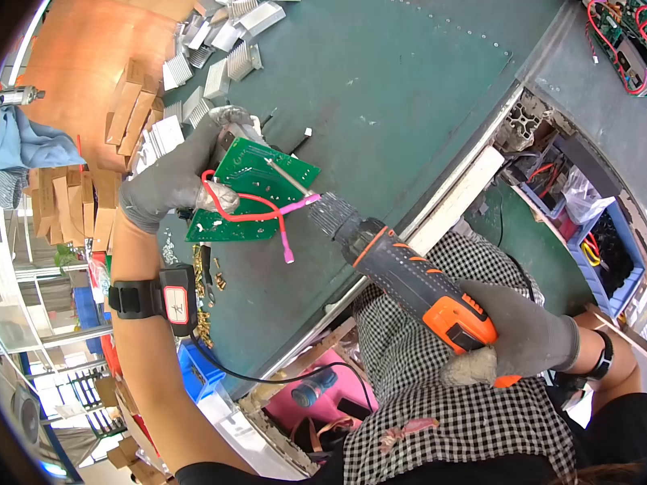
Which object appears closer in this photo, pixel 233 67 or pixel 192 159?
pixel 192 159

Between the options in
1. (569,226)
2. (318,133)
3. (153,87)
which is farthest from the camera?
(153,87)

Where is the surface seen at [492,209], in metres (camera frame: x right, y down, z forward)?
(0.657, -0.122, 0.802)

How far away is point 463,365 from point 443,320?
0.036 meters

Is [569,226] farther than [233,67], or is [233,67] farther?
[569,226]

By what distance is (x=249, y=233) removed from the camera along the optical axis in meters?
0.304

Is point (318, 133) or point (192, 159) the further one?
point (318, 133)

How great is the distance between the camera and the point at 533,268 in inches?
28.57

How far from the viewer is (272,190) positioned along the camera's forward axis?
266 mm

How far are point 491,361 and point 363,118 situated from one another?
0.282 metres

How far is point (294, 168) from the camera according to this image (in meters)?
0.265

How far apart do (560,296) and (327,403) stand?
1013mm

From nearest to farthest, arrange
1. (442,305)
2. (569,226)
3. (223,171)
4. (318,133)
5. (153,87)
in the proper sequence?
(442,305) → (223,171) → (318,133) → (569,226) → (153,87)

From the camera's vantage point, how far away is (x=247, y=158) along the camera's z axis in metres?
0.208

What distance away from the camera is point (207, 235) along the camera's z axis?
9.74 inches

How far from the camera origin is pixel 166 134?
0.415 meters

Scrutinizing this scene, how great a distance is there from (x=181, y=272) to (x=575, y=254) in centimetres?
77.8

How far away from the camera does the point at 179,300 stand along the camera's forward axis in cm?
20.2

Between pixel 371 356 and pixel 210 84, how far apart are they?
635mm

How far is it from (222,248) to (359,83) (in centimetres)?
33.0

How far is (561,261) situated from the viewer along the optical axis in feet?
2.108

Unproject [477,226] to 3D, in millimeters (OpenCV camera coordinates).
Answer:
(595, -58, 834)

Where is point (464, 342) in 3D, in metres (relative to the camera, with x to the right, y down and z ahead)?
(0.093, 0.068, 0.138)
